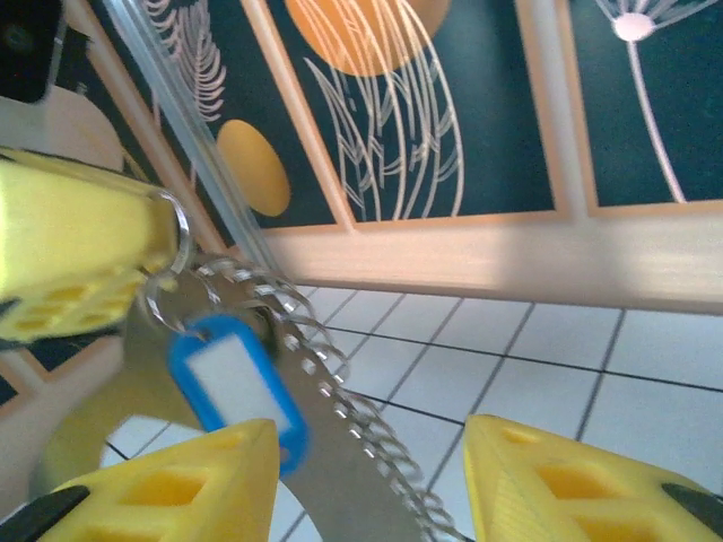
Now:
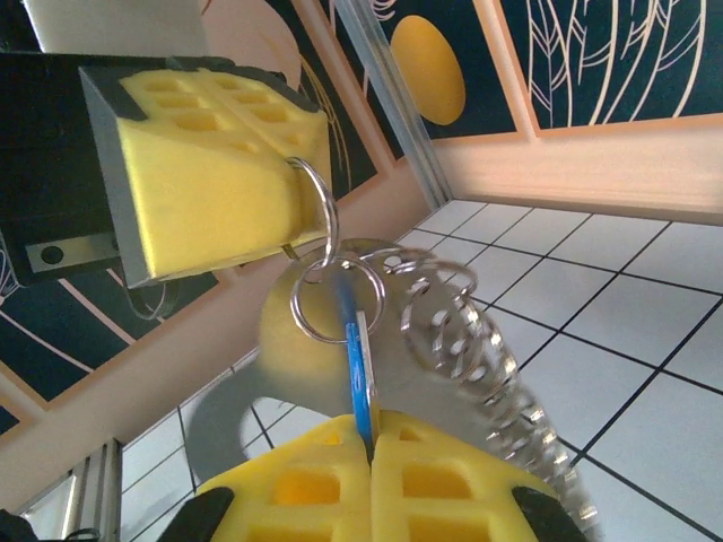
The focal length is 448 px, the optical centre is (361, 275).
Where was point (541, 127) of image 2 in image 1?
[357, 220]
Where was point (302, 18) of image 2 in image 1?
[123, 113]
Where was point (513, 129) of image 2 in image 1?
[333, 221]
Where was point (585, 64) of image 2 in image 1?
[385, 173]
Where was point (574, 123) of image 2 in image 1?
[382, 218]
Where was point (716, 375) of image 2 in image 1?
hidden
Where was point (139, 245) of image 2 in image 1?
out of view
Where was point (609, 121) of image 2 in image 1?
[408, 217]
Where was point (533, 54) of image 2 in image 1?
[344, 162]
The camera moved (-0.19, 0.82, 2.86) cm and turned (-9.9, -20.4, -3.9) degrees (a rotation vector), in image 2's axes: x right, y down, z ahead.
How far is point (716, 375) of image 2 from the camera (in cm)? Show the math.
In image 1: hidden, so can't triangulate
Estimated depth ≈ 33.8 cm
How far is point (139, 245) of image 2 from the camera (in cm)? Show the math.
In image 1: out of view, so can't triangulate
Estimated depth ≈ 9.8 cm
